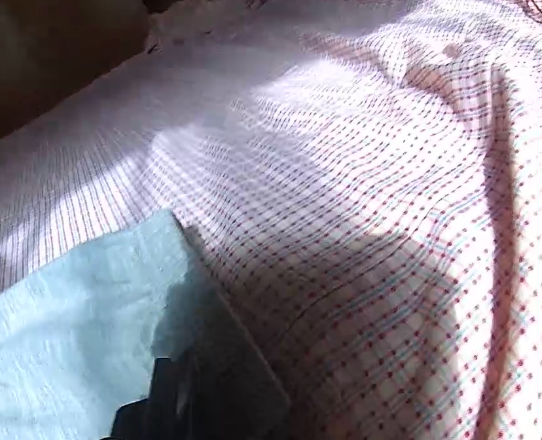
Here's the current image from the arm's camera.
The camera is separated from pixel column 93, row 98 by 0.973 m.
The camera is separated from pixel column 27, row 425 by 0.157 m.
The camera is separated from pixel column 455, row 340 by 0.135 m.
